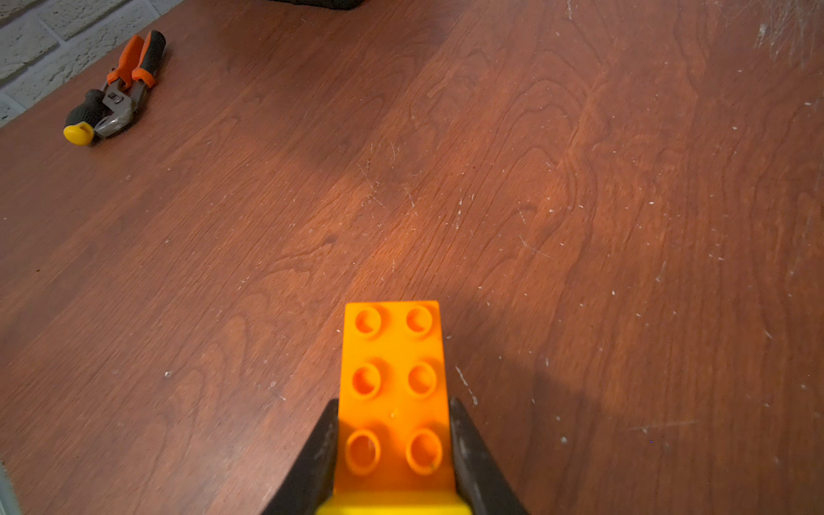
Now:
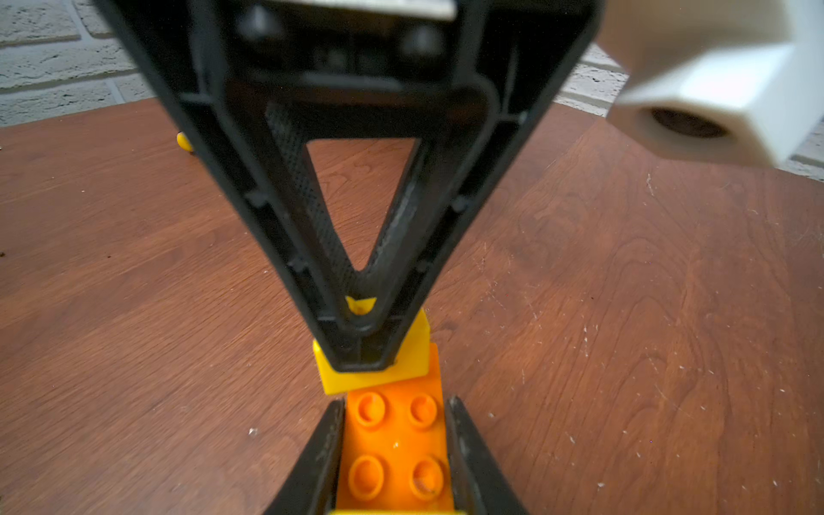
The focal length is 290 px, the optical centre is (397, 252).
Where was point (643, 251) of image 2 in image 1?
[542, 95]
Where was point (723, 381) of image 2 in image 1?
[590, 211]
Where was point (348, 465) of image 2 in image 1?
moved
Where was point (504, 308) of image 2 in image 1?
[384, 207]
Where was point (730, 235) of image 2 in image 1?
[651, 39]
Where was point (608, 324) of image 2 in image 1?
[485, 190]
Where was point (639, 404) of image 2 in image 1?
[499, 258]
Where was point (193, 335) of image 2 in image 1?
[114, 315]
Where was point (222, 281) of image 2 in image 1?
[131, 263]
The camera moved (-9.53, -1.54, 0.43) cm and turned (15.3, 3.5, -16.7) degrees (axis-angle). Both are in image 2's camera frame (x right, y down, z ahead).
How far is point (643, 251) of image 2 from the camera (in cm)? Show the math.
In image 1: (542, 95)
Lens distortion: small, but non-square pixels can throw off triangulation
Depth by eye ≈ 25.4 cm
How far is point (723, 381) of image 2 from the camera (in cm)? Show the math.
In image 1: (590, 211)
Lens distortion: small, but non-square pixels can throw off triangulation
Depth by eye ≈ 17.5 cm
